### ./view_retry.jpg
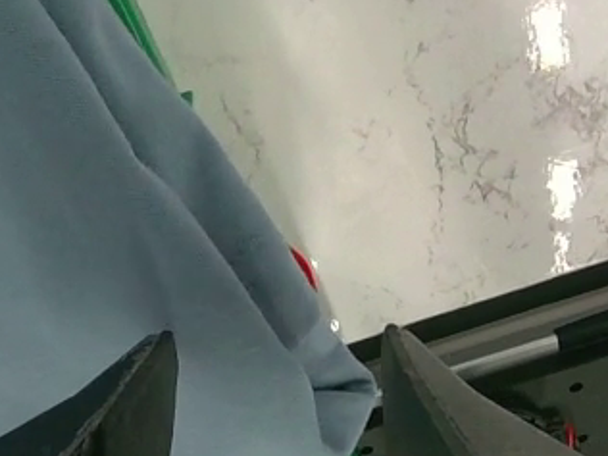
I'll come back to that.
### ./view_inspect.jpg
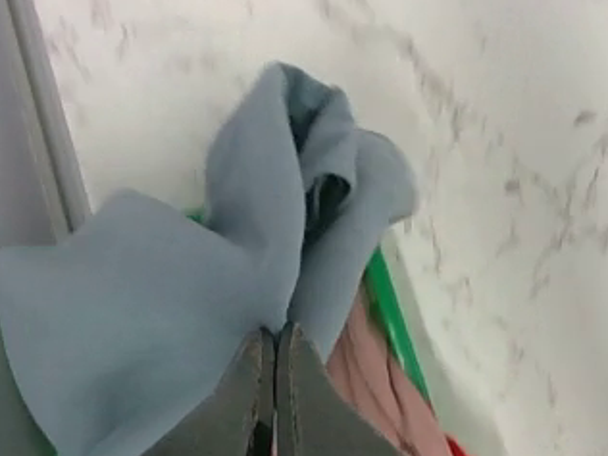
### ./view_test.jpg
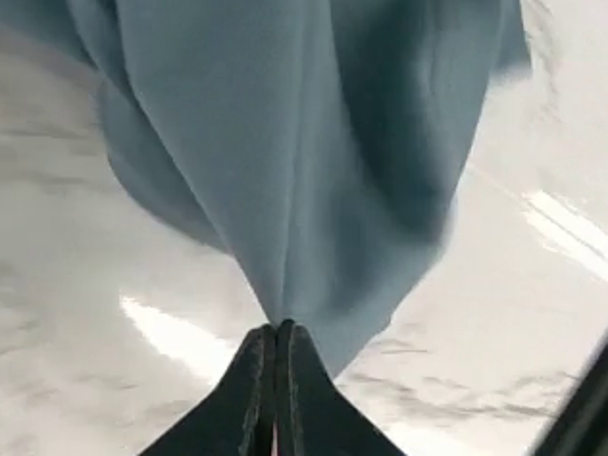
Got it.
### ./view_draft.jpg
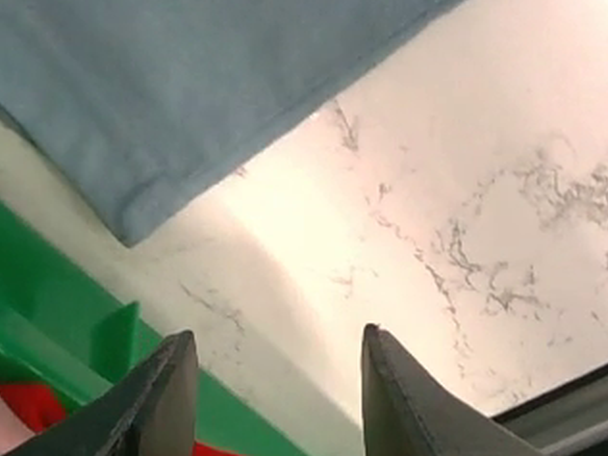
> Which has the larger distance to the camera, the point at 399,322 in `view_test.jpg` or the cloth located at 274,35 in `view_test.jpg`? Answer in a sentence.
Of the point at 399,322 in `view_test.jpg` and the cloth located at 274,35 in `view_test.jpg`, the one farther from the camera is the point at 399,322 in `view_test.jpg`.
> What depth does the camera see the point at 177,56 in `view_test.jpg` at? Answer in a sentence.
The estimated depth of the point at 177,56 in `view_test.jpg` from the camera is 9.0 inches.
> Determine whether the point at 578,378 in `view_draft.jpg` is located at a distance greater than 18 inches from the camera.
No
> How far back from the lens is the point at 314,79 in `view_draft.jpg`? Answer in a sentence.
The estimated depth of the point at 314,79 in `view_draft.jpg` from the camera is 7.5 inches.
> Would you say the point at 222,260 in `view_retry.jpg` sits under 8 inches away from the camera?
Yes
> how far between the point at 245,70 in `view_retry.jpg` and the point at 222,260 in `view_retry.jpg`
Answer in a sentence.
In the real scene, the point at 245,70 in `view_retry.jpg` and the point at 222,260 in `view_retry.jpg` are separated by 4.4 inches, point to point.
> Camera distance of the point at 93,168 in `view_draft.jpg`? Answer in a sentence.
In camera coordinates, the point at 93,168 in `view_draft.jpg` has a depth of 7.7 inches.
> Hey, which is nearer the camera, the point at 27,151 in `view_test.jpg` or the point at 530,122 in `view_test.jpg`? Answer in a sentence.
Looking at the point at 27,151 in `view_test.jpg` and the point at 530,122 in `view_test.jpg`, the camera sits closer to the point at 27,151 in `view_test.jpg`.
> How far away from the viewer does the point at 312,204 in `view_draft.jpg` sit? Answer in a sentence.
The depth of the point at 312,204 in `view_draft.jpg` is 8.5 inches.
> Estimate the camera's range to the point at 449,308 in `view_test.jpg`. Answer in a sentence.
The point at 449,308 in `view_test.jpg` is at a depth of 13.0 inches.
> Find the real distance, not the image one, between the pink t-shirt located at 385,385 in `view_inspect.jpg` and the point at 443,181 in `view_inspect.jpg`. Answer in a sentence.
The vector from the pink t-shirt located at 385,385 in `view_inspect.jpg` to the point at 443,181 in `view_inspect.jpg` has a length of 6.0 inches.
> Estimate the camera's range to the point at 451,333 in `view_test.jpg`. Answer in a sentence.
Along the camera's viewing axis, the point at 451,333 in `view_test.jpg` is 13.1 inches out.
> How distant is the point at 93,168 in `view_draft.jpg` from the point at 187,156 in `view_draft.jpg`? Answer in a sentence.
The point at 187,156 in `view_draft.jpg` and the point at 93,168 in `view_draft.jpg` are 1.0 inches apart.
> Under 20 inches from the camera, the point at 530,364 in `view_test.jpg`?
Yes
